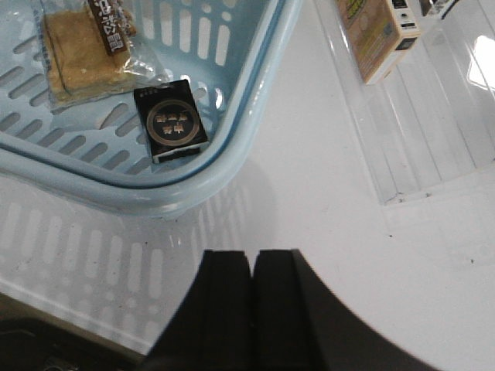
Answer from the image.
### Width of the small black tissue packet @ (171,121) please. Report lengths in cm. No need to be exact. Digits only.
5

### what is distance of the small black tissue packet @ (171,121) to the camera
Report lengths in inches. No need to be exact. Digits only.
14

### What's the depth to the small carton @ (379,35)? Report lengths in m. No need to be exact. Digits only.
0.40

